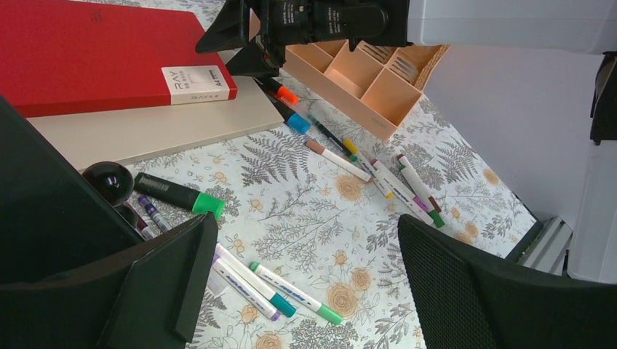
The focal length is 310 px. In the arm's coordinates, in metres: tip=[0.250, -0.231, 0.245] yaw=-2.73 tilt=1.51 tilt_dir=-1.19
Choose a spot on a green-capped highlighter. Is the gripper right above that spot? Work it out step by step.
Green-capped highlighter: at (178, 195)
Where the gripper would land: (222, 318)
Offset right in the picture: about -0.074 m
Offset up in the picture: about 0.124 m
Picture right, in the arm's axes = (cos(yaw), sin(yaw)) = (cos(-2.73), sin(-2.73)) = (-0.916, -0.400)
Picture up, in the arm's axes = (-sin(yaw), cos(yaw)) = (0.400, -0.916)
Move = offset right * picture right + offset up * picture up = -0.074 * (-0.916, -0.400) + 0.124 * (0.400, -0.916) = (0.117, -0.084) m
Target = tip + move = (0.250, -0.231) + (0.117, -0.084) = (0.367, -0.315) m
Distance to move = sqrt(0.117^2 + (-0.084)^2) = 0.144 m
Lined up (within 0.02 m)? 0.144 >= 0.02, so no
